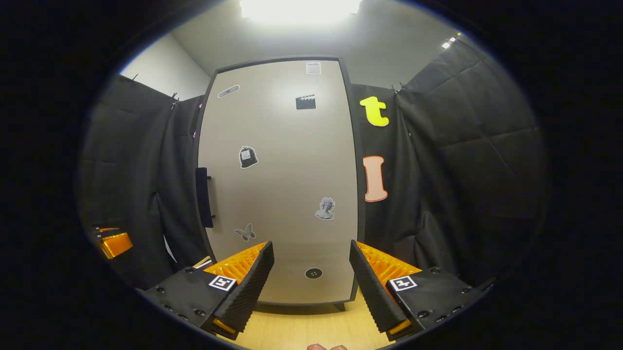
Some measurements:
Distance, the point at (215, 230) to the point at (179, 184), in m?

roughly 0.748 m

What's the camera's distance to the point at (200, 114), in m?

roughly 0.298 m

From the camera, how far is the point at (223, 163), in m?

roughly 0.303 m

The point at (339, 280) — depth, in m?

roughly 0.311 m

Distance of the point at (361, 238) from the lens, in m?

roughly 0.306 m

